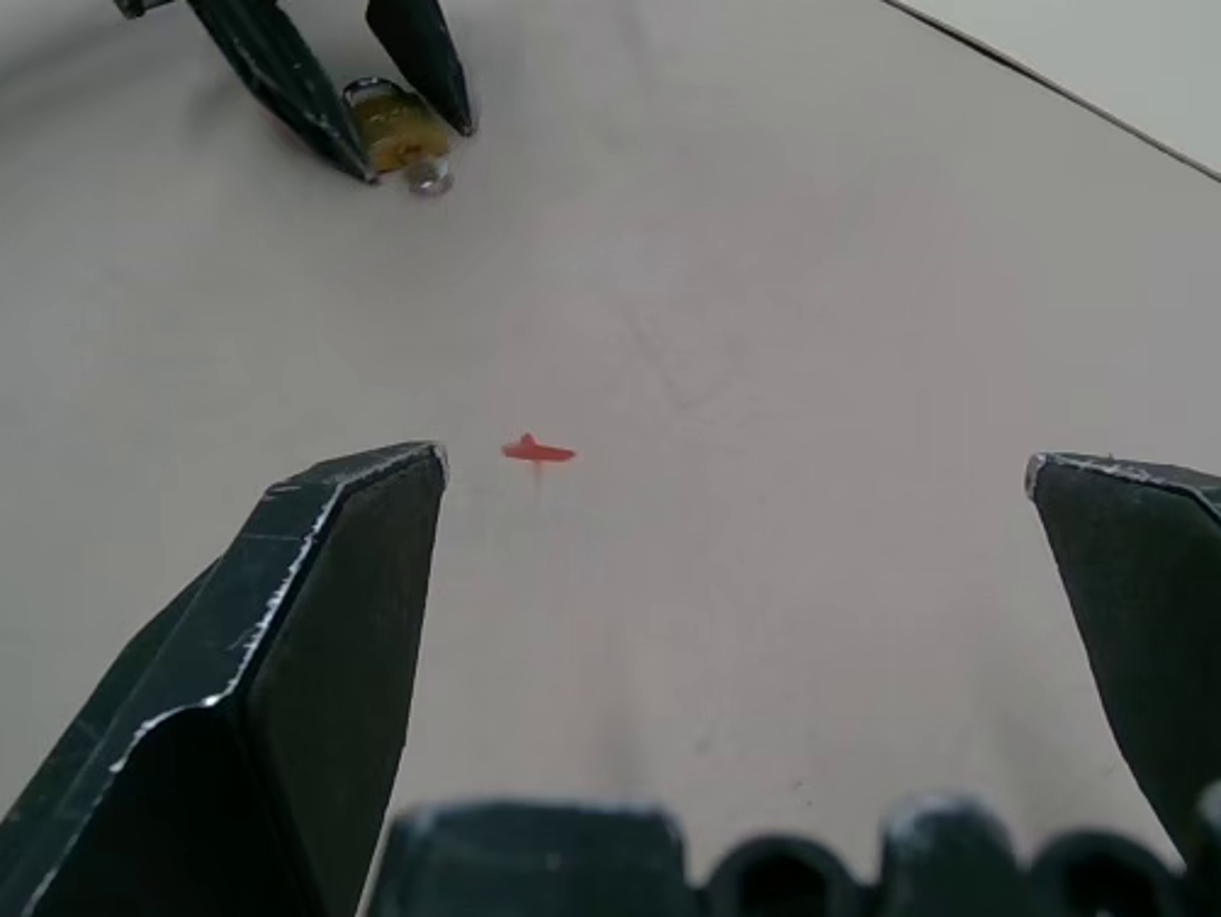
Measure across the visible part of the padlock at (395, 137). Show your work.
Real span ≈ 2.5 cm
Edge pixels: (365, 149), (440, 121)
Span in pixels = √((440 − 365)² + (149 − 121)²) = 80 px
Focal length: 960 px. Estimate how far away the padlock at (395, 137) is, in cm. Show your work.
Distance = focal length × real span ÷ span in pixels = 960 × 2.5 ÷ 80 = 30.0 cm
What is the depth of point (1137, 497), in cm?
8.3
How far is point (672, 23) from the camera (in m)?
0.325
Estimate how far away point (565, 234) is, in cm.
26.2
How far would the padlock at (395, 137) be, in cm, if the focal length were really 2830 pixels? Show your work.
Distance = focal length × real span ÷ span in pixels = 2830 × 2.5 ÷ 80 = 88.4 cm
